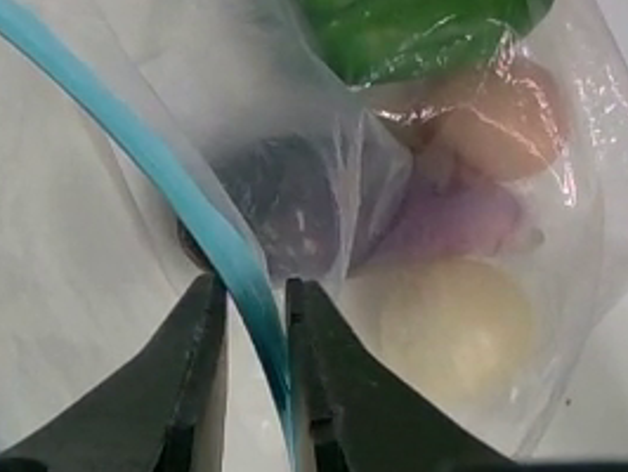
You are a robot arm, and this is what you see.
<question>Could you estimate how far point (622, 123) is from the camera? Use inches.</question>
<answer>Somewhere near 17.3 inches.</answer>
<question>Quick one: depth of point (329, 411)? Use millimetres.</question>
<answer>I'd say 91 millimetres.</answer>
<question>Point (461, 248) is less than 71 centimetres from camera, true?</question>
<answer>Yep.</answer>
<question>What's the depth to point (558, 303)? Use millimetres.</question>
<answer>I'd say 395 millimetres.</answer>
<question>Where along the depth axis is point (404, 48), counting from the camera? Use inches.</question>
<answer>That's 10.8 inches.</answer>
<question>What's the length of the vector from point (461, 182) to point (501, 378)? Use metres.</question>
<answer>It's about 0.089 metres.</answer>
